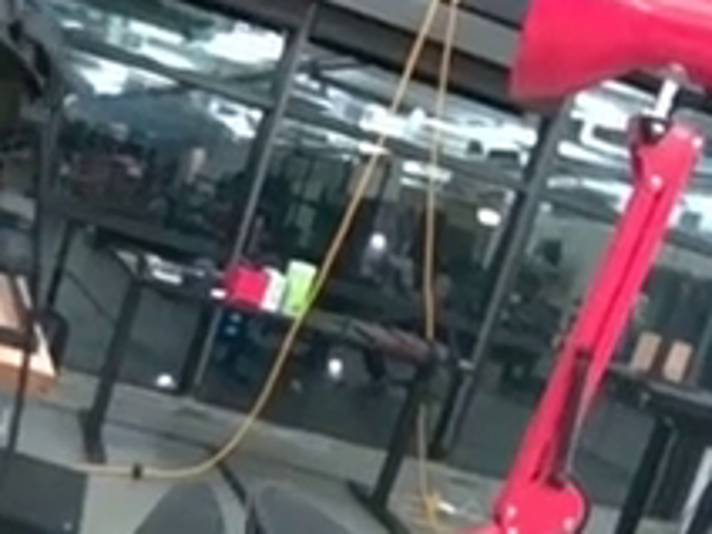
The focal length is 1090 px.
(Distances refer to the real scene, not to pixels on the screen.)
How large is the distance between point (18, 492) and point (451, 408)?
9.766 feet

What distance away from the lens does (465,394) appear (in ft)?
16.46

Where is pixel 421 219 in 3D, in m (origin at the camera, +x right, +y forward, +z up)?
(0.263, 4.946, 0.199)

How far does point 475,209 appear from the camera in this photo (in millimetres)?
5015

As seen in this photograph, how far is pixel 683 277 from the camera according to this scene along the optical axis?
16.615 feet

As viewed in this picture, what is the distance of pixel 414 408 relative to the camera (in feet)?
16.12

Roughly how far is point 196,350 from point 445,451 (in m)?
1.23

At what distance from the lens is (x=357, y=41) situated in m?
4.84

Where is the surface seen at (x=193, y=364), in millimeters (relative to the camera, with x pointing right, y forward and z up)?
(-710, 4689, -421)

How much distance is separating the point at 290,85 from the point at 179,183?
63.0cm

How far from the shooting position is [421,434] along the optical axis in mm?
5025

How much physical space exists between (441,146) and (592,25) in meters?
4.32

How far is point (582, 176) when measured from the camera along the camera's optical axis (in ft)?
16.63

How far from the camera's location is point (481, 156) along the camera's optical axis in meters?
4.99

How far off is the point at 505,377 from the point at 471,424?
25.7cm

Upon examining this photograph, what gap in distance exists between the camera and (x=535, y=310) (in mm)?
5073

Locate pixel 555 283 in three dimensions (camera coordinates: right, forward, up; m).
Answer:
(0.855, 5.089, -0.083)
